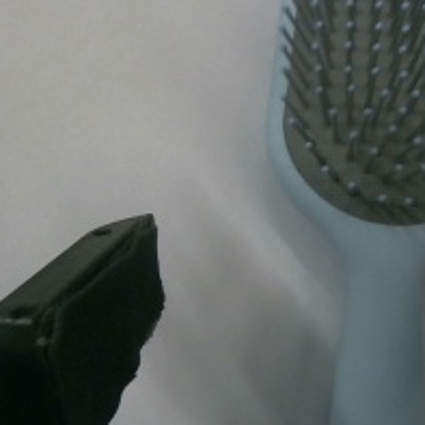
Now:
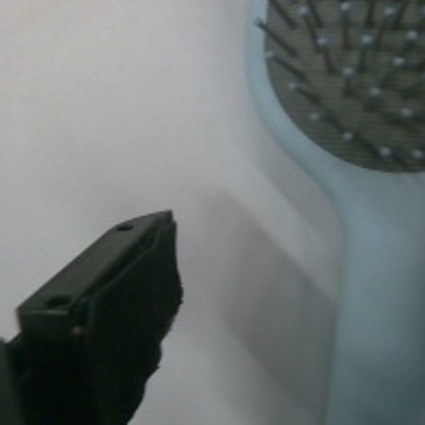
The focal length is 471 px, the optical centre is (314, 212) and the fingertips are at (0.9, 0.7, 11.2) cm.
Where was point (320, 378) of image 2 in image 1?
[318, 419]
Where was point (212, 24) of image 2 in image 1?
[238, 106]
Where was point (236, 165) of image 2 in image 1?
[250, 220]
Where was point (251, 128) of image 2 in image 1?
[266, 191]
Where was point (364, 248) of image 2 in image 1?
[363, 290]
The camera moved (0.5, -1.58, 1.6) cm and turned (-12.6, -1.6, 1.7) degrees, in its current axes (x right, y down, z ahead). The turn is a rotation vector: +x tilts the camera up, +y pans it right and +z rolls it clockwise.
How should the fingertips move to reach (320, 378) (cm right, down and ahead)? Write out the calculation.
In image 1: (318, 419)
Lens distortion: small
With the camera's turn undone = (318, 419) rotated by (12.6, 1.6, -1.7) degrees = (335, 304)
Parallax in y = 304 - 378 = -74 px
Pixels from centre = 304 - 212 = 92 px
Depth = (focal length * move down - pixels from centre * move ahead) / parallax = (471 * (-1.58) - 92 * 1.6) / (-74) = (-744.18 - 147.2) / (-74) = -891.38 / (-74) = 12.0 cm
Right of the camera = (x - centre x) * depth / focal length = (320 - 314) * 12.0 / 471 = 0.2 cm
Down from the camera = (y - centre y) * depth / focal length = (378 - 212) * 12.0 / 471 = 4.2 cm
Offset = (right, down, depth) - fingertips = (0.2, 4.2, 12.0) - (0.9, 0.7, 11.2) = (-0.7, 3.5, 0.8) cm
Between the fingers? no
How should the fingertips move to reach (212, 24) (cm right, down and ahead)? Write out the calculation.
In image 1: (238, 106)
Lens distortion: small
With the camera's turn undone = (238, 106) rotated by (12.6, 1.6, -1.7) degrees = (241, -7)
Parallax in y = -7 - 24 = -31 px
Pixels from centre = -7 - 212 = -219 px
Depth = (focal length * move down - pixels from centre * move ahead) / parallax = (471 * (-1.58) - (-219) * 1.6) / (-31) = (-744.18 - (-350.4)) / (-31) = -393.78 / (-31) = 12.7 cm
Right of the camera = (x - centre x) * depth / focal length = (212 - 314) * 12.7 / 471 = -2.8 cm
Down from the camera = (y - centre y) * depth / focal length = (24 - 212) * 12.7 / 471 = -5.1 cm
Offset = (right, down, depth) - fingertips = (-2.8, -5.1, 12.7) - (0.9, 0.7, 11.2) = (-3.7, -5.8, 1.5) cm
Between the fingers? no
